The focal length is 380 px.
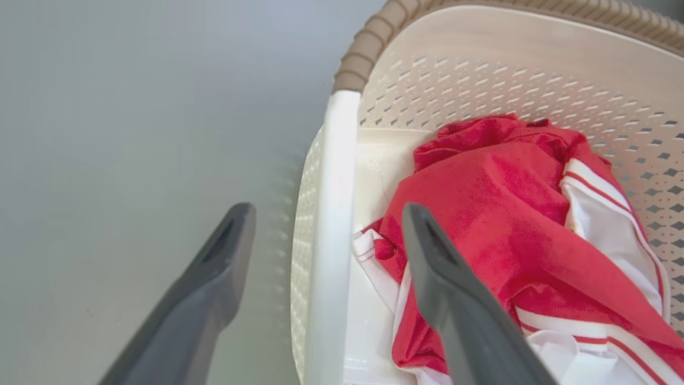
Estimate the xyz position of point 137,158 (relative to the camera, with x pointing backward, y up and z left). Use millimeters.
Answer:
(-219, 21, 125)

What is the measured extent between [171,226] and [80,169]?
0.062 m

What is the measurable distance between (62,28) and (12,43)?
0.029 metres

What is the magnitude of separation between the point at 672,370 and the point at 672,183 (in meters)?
0.106

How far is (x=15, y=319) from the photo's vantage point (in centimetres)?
18.9

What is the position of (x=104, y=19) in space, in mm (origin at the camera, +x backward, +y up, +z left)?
(-217, 108, 147)

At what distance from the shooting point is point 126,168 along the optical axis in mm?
216

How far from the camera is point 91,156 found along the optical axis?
0.210 metres

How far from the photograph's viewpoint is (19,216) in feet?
0.635

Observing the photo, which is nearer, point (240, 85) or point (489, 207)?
point (489, 207)

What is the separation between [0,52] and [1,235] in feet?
0.350

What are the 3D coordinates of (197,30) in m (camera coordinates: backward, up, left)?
(-0.238, 0.107, 0.095)

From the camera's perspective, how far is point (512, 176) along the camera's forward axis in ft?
0.631

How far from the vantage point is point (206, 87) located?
0.778 ft

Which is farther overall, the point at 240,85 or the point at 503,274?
the point at 240,85

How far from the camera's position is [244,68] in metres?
0.247

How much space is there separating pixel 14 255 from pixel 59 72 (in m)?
0.109

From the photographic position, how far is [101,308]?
0.205m

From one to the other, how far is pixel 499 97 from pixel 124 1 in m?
0.232

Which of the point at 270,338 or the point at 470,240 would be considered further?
the point at 270,338

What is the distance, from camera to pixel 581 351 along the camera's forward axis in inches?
7.62
